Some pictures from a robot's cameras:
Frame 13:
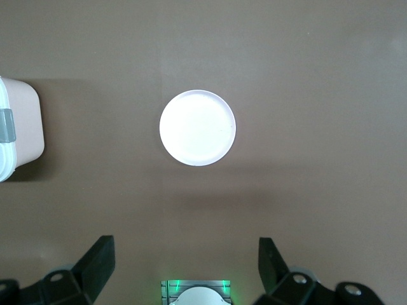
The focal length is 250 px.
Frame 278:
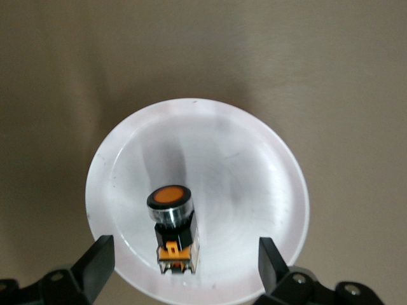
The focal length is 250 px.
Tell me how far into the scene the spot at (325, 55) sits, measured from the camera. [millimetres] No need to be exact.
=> Approximately 185 millimeters.
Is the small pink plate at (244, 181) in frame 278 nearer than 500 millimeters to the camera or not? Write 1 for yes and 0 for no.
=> 1
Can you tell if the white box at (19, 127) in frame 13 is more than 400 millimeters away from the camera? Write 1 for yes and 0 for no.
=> 1
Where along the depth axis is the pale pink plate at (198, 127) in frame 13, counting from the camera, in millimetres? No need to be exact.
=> Its depth is about 614 millimeters.
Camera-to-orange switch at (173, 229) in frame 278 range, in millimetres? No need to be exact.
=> Somewhere near 192 millimeters.
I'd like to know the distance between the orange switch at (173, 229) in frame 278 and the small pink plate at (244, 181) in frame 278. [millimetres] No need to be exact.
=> Close to 72 millimeters.
